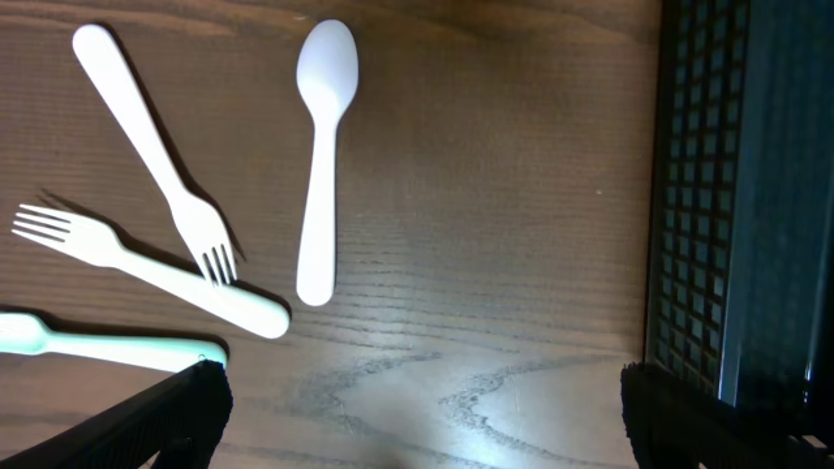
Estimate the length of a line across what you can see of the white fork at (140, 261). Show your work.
Actual size ≈ 16.9 cm
Edges: (21, 212), (287, 323)
Size in pixels = √((287 − 21)² + (323 − 212)²) = 288 px
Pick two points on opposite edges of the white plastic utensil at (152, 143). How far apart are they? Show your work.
Actual size ≈ 15.8 cm
Edges: (84, 26), (231, 279)
Size in pixels = √((231 − 84)² + (279 − 26)²) = 293 px
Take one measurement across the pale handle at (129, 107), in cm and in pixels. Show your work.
Actual size ≈ 10.1 cm
Edges: (83, 26), (178, 192)
Size in pixels = √((178 − 83)² + (192 − 26)²) = 191 px
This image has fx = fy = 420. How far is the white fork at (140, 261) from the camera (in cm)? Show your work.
Depth = focal length × actual size / size in pixels = 420 × 16.9 / 288 = 24.6 cm
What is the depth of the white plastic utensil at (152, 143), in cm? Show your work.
Depth = focal length × actual size / size in pixels = 420 × 15.8 / 293 = 22.6 cm
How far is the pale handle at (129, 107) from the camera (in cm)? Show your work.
Depth = focal length × actual size / size in pixels = 420 × 10.1 / 191 = 22.2 cm
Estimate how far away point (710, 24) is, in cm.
18.2
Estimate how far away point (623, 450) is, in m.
0.266
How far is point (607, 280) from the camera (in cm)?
25.1
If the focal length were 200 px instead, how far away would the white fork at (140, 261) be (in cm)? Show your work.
Depth = focal length × actual size / size in pixels = 200 × 16.9 / 288 = 11.7 cm
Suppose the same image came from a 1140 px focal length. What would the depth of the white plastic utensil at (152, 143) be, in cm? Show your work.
Depth = focal length × actual size / size in pixels = 1140 × 15.8 / 293 = 61.5 cm
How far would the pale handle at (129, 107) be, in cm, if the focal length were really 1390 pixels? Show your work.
Depth = focal length × actual size / size in pixels = 1390 × 10.1 / 191 = 73.5 cm
